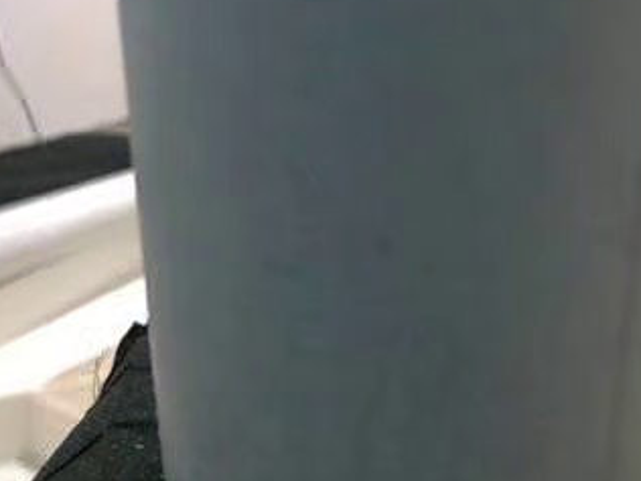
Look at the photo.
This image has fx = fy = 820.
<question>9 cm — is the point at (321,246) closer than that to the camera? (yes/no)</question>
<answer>Yes</answer>
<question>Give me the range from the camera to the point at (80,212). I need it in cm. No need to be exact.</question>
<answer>46</answer>
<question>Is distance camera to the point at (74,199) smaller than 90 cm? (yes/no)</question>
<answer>Yes</answer>
